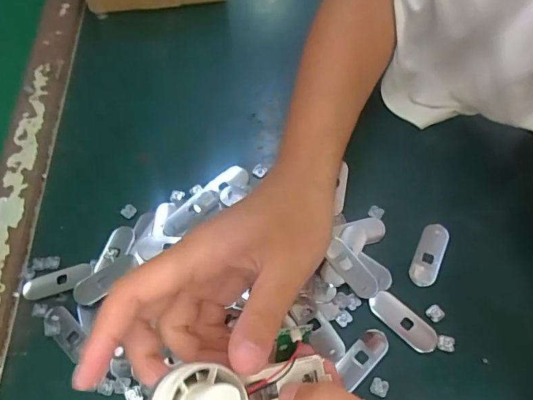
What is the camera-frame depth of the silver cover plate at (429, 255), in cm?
32.3
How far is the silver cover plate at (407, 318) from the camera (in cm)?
30.1
